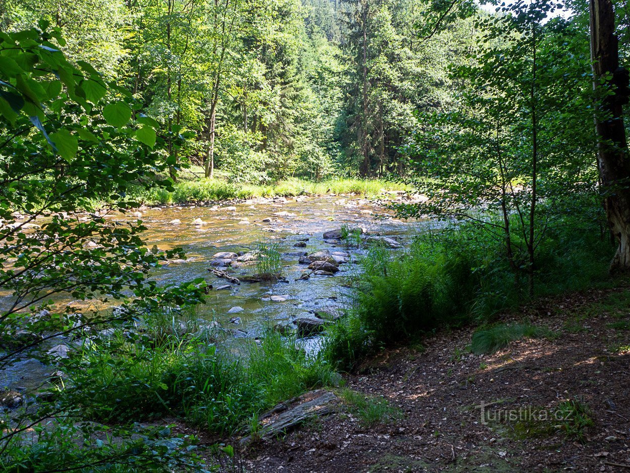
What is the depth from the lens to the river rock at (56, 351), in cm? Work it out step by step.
Opposite edges: (49, 349), (68, 351)
Physical size parallel to the image plane ≈ 25.8 cm
Apparent size = √((68 − 49)² + (351 − 349)²) = 19 px
Focal length ≈ 410 px
Depth = focal length × physical size / apparent size = 410 × 25.8 / 19 = 556.7 cm
